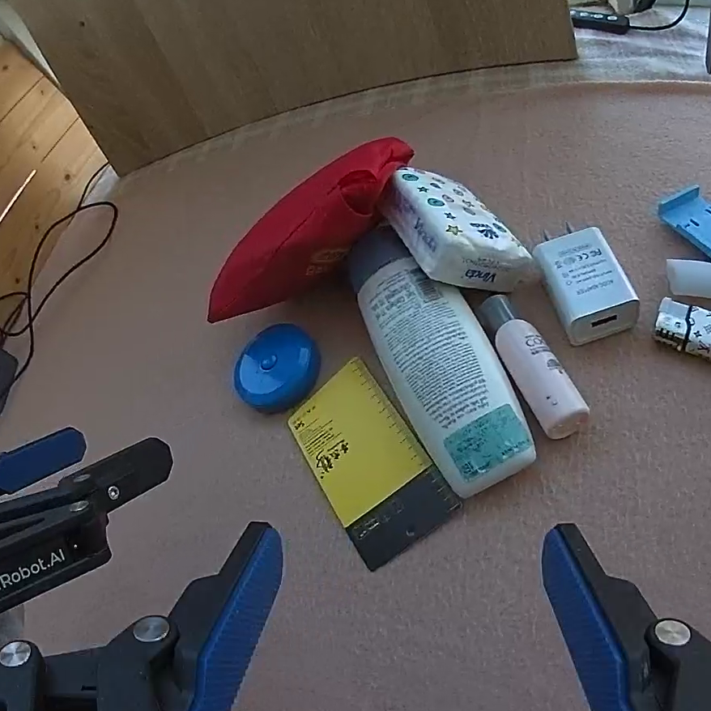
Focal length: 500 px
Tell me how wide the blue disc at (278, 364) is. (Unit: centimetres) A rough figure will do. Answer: 5 cm
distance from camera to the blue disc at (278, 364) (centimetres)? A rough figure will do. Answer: 25 cm
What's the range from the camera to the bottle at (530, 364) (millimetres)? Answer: 201 mm
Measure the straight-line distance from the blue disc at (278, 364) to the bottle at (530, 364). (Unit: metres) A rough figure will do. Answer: 0.13 m
